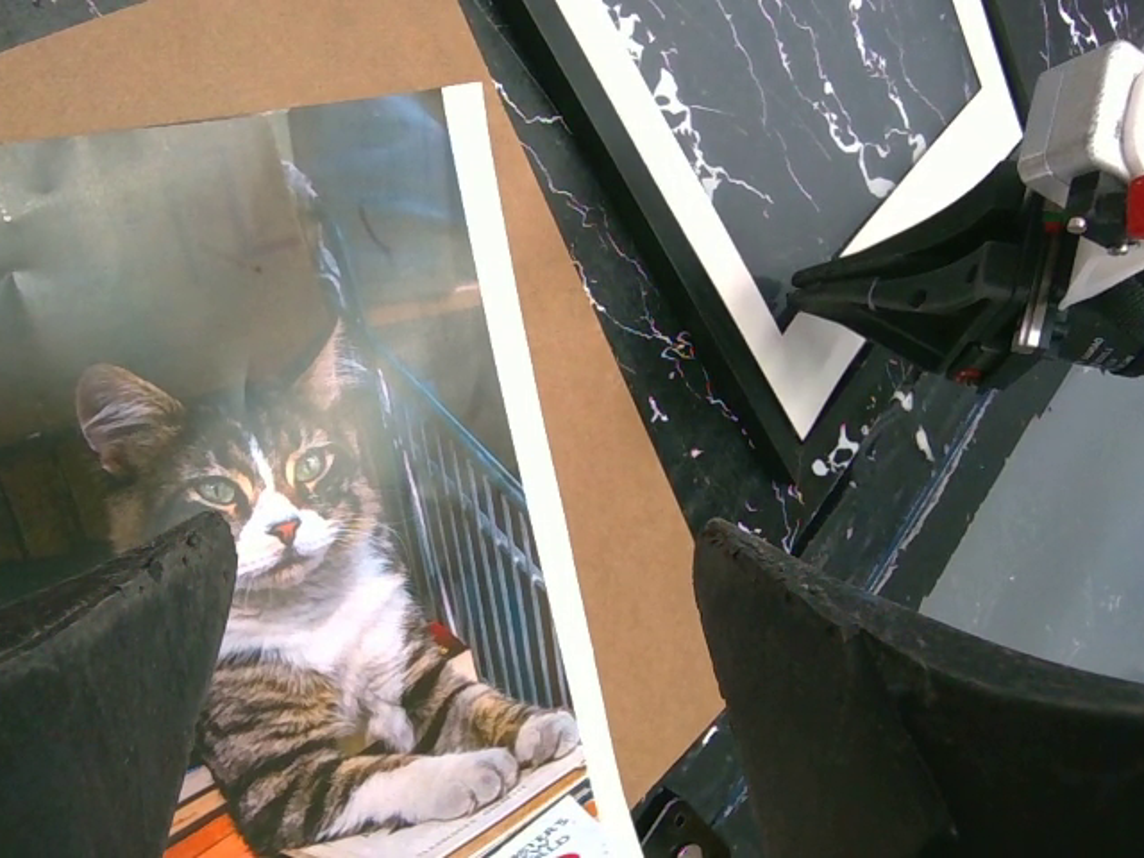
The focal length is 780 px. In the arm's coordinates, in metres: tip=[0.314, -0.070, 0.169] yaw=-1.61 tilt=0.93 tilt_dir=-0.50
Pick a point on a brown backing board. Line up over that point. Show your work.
Brown backing board: at (179, 61)
Where the gripper would land: (252, 459)
Gap right in the picture ≈ -0.022 m
Gap up in the picture ≈ 0.134 m
Picture right, in the arm's axes = (cos(yaw), sin(yaw)) = (cos(-1.61), sin(-1.61)) = (-0.039, -0.999)
Picture up, in the arm's axes = (-sin(yaw), cos(yaw)) = (0.999, -0.039)
Move = gap right × picture right + gap up × picture up = -0.022 × (-0.039, -0.999) + 0.134 × (0.999, -0.039) = (0.135, 0.017) m
Goal = tip + move = (0.314, -0.070) + (0.135, 0.017) = (0.449, -0.053) m
Distance to move = √(0.135² + 0.017²) = 0.136 m
Lined up already (within 0.02 m)? 0.136 ≥ 0.02, so no
